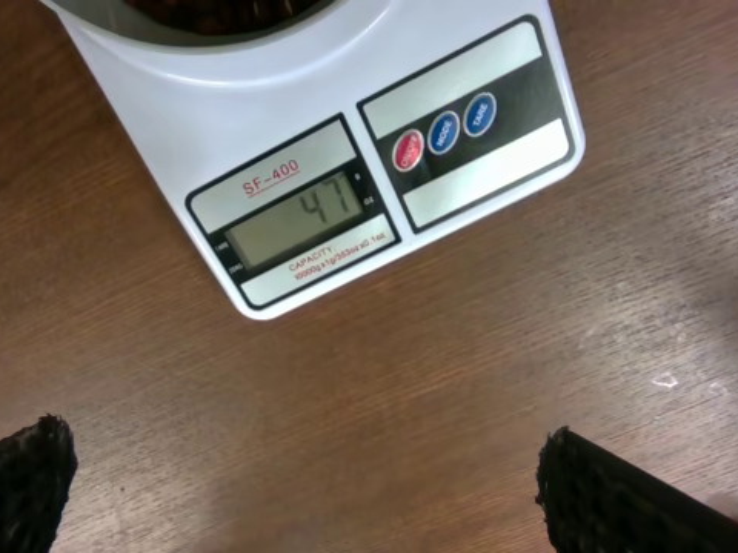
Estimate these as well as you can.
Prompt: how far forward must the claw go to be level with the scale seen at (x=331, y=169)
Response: Approx. 11.7 centimeters

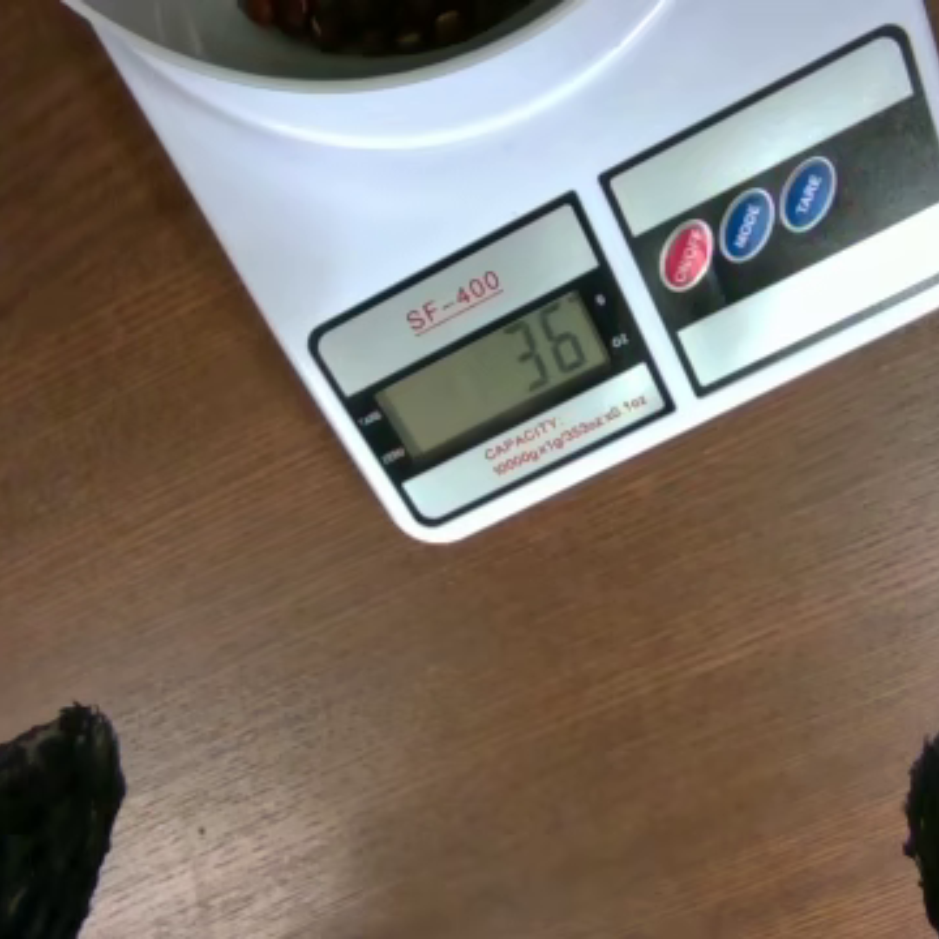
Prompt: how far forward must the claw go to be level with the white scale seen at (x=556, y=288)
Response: Approx. 11.7 centimeters

